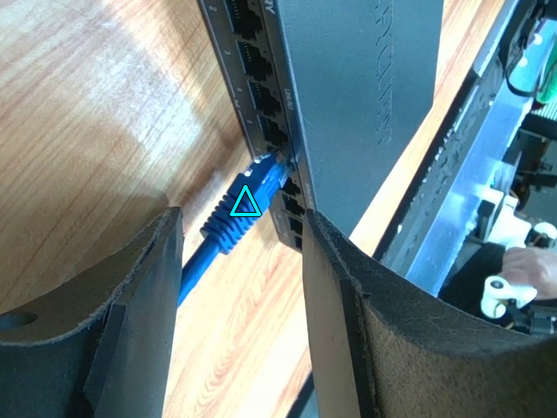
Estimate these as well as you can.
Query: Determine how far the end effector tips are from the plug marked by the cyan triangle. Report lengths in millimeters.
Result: 8 mm, roughly.
